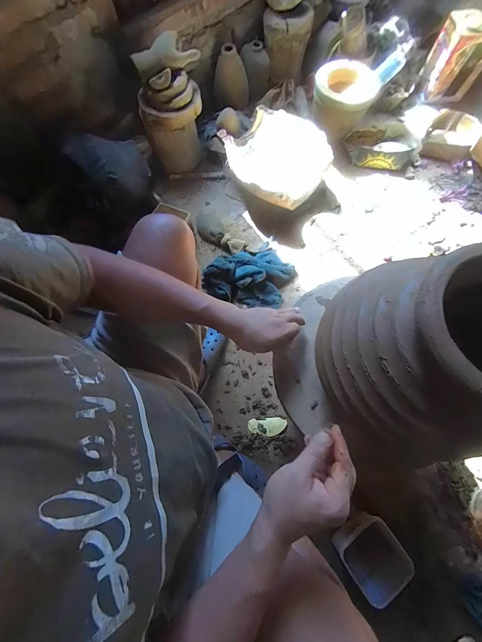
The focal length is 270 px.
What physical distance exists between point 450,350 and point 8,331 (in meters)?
0.37

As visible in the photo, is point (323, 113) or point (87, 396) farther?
point (323, 113)

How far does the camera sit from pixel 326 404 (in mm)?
534

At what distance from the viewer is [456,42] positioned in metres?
0.94

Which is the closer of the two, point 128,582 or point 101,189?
point 128,582

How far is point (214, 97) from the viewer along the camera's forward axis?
44.48 inches

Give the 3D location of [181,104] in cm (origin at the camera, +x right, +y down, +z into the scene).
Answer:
(-18.4, -67.3, 83.3)

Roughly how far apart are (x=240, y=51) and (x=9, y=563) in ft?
4.68

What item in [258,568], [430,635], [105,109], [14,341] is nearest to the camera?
[14,341]

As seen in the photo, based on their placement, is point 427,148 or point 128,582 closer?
point 128,582

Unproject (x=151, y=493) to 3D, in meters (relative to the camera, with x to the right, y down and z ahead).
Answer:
(-0.089, 0.173, 0.269)

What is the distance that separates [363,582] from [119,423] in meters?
0.73

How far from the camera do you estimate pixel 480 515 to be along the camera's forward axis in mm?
649

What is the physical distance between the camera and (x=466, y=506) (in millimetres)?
677

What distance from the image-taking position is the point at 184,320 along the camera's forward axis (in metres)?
0.45

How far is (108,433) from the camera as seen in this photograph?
0.24 metres

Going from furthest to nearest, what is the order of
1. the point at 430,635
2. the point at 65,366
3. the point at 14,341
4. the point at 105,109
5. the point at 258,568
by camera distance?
the point at 105,109 > the point at 430,635 > the point at 258,568 > the point at 65,366 > the point at 14,341

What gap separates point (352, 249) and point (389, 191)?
280mm

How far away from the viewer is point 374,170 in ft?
3.31

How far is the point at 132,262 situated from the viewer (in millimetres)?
410

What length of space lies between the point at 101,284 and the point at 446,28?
1.51 m

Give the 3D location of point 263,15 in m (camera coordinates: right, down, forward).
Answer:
(0.079, -1.056, 0.925)

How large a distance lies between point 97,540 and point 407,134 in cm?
139.2
